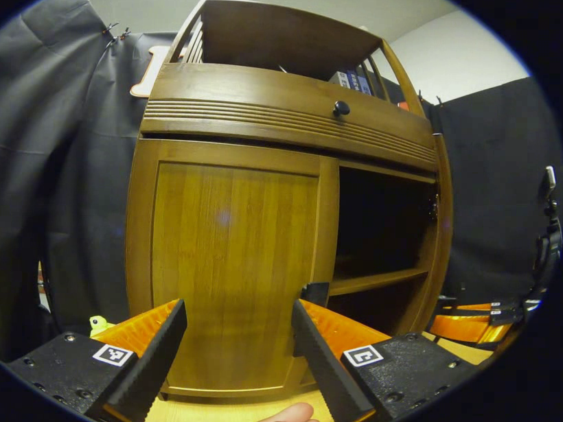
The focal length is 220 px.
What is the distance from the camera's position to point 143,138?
20.8 cm

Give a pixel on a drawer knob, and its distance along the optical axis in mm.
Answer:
(341, 108), 273 mm

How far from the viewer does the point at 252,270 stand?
0.796 ft

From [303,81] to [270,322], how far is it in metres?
0.38

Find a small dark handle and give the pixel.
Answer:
[316,292]

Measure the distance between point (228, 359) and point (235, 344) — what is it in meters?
0.04

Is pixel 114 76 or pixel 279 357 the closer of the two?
pixel 279 357

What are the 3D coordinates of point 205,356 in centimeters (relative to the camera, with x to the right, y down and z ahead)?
(-8.9, 22.4, 22.0)

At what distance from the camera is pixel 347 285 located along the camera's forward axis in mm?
301

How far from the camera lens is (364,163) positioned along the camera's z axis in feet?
1.02

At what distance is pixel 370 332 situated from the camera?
99 mm

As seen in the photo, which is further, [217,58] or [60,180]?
[217,58]

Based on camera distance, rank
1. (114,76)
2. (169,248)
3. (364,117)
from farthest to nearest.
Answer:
1. (114,76)
2. (364,117)
3. (169,248)

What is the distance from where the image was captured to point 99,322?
268 millimetres

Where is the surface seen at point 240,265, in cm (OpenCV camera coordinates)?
(-4.5, 7.0, 23.8)

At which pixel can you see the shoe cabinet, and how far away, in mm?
(283,110), 261 mm

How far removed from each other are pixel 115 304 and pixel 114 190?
39.1 cm

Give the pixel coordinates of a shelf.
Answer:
(378, 280)

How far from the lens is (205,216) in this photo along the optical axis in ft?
0.74

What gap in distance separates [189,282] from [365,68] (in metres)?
0.80

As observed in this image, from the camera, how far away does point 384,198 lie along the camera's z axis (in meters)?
0.53
